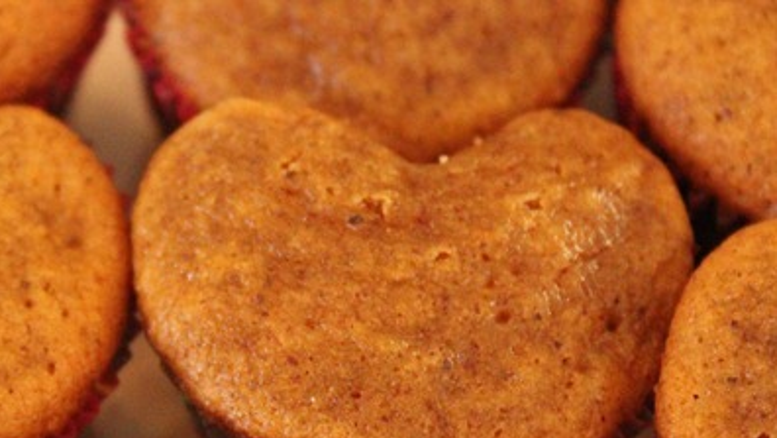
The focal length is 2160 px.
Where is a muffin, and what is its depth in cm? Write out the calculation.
Location: (414, 305)
Edge pixels: (136, 254), (658, 348)
Span in pixels = √((658 - 136)² + (348 - 254)²) = 530 px
Actual span ≈ 6.5 cm
Distance from the camera = focal length · actual span / span in pixels = 2160 · 6.5 / 530 = 26.5 cm
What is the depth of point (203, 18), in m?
0.296
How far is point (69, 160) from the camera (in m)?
0.281
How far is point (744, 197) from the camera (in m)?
0.282
